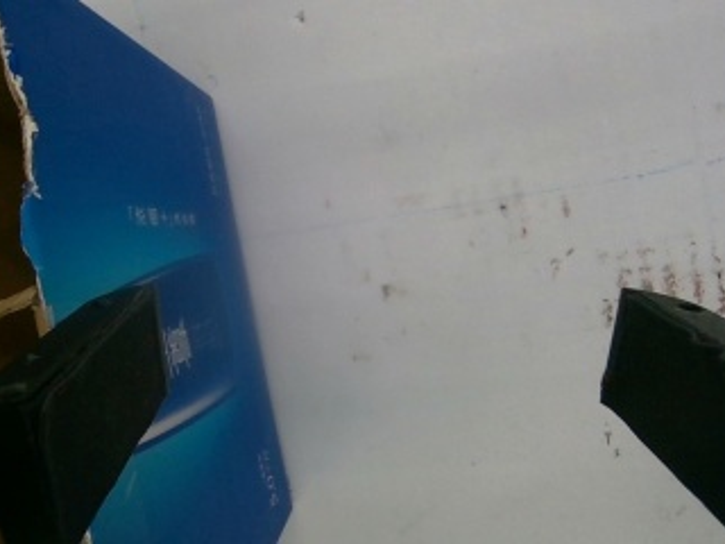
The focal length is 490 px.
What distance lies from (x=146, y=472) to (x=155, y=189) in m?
0.103

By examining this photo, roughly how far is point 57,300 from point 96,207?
3.6 cm

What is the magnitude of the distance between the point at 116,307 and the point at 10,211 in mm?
202

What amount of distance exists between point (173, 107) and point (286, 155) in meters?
0.070

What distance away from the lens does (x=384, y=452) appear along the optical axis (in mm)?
285

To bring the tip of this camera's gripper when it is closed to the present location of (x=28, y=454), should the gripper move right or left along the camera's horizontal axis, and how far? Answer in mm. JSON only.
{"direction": "left", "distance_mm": 44}

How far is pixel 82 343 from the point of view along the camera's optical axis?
69 millimetres

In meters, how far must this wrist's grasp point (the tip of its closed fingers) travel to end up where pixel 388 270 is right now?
0.161

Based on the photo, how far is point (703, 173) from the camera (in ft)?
0.843

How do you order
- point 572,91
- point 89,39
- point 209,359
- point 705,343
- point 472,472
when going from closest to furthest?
point 705,343, point 89,39, point 209,359, point 572,91, point 472,472

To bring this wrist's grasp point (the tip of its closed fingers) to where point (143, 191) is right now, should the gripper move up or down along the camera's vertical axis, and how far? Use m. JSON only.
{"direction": "up", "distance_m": 0.037}

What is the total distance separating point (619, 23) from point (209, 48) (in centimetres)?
21.4

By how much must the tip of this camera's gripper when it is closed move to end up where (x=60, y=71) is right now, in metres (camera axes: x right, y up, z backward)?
(-0.091, 0.065, -0.023)

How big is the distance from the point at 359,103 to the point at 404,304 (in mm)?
113

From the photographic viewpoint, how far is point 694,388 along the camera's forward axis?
0.073 meters

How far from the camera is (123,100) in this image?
17.2cm

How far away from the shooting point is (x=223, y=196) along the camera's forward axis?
261 millimetres

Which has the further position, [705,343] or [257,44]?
[257,44]

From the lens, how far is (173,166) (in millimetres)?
206

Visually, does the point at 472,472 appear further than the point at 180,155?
Yes

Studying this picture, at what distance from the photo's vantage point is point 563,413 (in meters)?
0.275

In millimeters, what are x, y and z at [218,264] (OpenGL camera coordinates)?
(-71, 4, -238)

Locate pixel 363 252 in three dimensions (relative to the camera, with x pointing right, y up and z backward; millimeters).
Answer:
(0, 11, -273)

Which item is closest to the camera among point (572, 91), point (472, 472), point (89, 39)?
point (89, 39)

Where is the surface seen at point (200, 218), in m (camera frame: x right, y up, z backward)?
(-0.076, 0.025, -0.226)

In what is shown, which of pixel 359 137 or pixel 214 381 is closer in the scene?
pixel 214 381

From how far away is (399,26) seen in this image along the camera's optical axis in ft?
0.852
